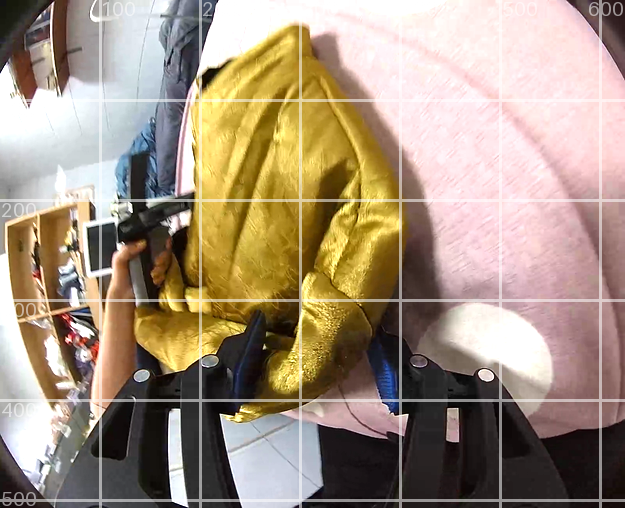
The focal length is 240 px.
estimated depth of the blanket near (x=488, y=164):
7 centimetres
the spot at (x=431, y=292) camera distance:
11 centimetres
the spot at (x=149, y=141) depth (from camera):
140 centimetres
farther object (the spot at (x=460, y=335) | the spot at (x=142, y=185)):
the spot at (x=142, y=185)
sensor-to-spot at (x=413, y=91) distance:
8 centimetres
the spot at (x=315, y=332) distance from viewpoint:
10 centimetres
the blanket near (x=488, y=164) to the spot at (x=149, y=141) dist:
206 centimetres
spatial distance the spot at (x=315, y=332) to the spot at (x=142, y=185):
29 centimetres
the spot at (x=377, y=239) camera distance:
9 centimetres
